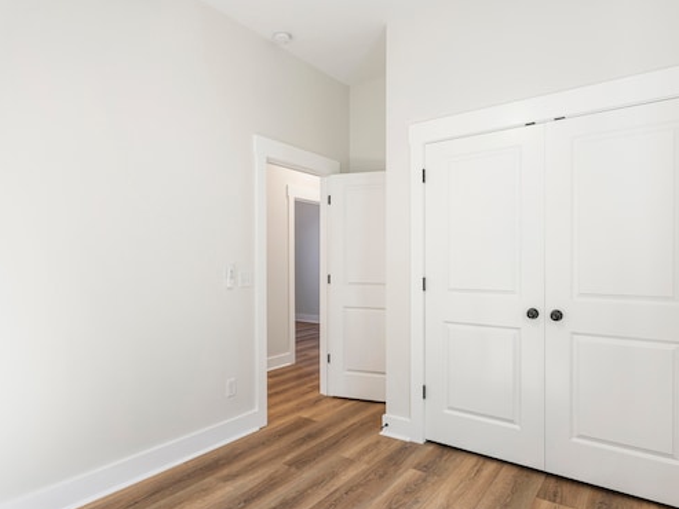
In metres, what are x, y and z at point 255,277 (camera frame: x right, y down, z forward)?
(-0.61, 0.17, 3.07)

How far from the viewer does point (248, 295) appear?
3.03 m

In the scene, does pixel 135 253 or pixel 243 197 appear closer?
pixel 135 253

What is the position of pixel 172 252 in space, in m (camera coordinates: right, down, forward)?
(-1.01, -0.01, 2.58)

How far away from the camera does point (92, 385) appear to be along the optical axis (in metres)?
2.19

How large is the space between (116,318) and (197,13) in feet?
6.43

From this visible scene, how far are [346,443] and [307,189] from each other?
11.5 ft

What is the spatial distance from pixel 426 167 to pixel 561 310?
3.96ft

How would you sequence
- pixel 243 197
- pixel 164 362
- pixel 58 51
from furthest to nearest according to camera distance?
pixel 243 197
pixel 164 362
pixel 58 51

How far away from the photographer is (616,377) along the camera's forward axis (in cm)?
212

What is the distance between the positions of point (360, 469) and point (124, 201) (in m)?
2.02

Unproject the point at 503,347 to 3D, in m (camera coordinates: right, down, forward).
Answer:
(0.98, 0.56, 2.49)

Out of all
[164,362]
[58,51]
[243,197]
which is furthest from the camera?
[243,197]

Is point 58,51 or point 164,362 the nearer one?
point 58,51

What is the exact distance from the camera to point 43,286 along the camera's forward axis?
2029 millimetres

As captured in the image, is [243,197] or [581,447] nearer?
[581,447]

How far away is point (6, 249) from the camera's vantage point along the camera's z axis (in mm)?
1913

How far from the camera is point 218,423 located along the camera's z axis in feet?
9.19

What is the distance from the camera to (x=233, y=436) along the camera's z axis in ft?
9.41

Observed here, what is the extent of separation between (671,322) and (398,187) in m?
1.70

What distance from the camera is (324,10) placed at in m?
2.87

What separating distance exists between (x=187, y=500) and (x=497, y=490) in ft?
5.27

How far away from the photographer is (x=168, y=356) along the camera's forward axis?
2544 millimetres
